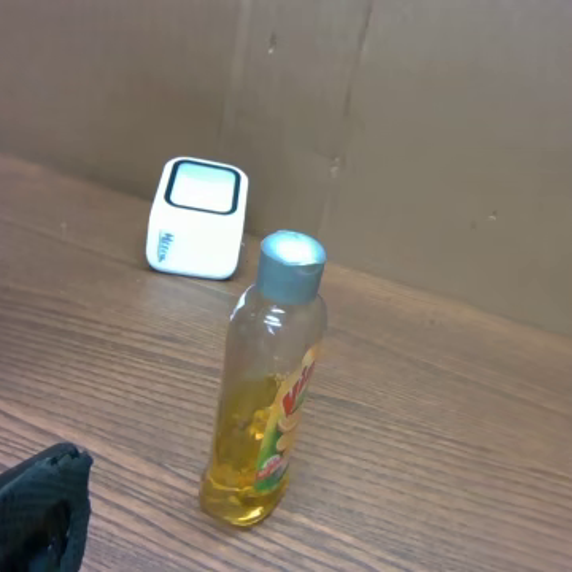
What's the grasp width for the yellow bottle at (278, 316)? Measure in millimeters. 40 millimeters
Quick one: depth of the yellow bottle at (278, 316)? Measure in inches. 9.5 inches
